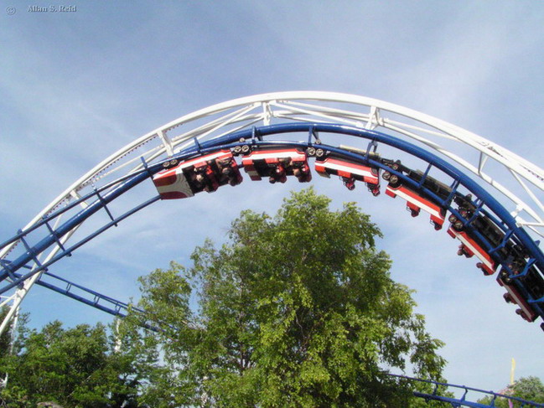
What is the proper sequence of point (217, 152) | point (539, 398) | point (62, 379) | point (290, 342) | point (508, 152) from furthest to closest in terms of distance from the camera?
1. point (539, 398)
2. point (62, 379)
3. point (290, 342)
4. point (217, 152)
5. point (508, 152)

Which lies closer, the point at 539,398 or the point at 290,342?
the point at 290,342

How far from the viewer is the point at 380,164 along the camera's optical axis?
36.4 ft

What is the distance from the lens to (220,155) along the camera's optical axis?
12.2m

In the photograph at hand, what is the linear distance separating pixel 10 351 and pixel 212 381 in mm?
16027

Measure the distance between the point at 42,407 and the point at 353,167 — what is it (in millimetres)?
15349

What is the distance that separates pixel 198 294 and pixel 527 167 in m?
15.1

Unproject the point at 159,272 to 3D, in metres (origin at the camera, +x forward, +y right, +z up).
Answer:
(20.89, -5.10, -3.12)

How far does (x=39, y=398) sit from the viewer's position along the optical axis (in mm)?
22990

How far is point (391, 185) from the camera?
11253mm

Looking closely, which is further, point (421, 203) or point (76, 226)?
point (76, 226)

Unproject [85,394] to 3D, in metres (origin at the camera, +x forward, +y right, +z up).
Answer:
(24.99, -10.16, -10.34)

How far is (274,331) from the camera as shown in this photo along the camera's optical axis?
16.8 metres

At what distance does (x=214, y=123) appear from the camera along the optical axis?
42.5ft

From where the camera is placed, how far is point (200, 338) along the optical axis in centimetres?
1931

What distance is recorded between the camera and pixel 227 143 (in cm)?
1261

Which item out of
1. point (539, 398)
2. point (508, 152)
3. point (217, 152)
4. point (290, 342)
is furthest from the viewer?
point (539, 398)

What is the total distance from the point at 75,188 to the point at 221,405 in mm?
9283

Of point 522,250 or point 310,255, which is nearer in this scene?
point 522,250

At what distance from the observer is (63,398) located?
1007 inches

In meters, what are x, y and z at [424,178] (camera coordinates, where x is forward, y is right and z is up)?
(10.89, 3.61, 0.62)

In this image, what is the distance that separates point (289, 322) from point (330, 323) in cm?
153

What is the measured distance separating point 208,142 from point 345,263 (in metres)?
8.53
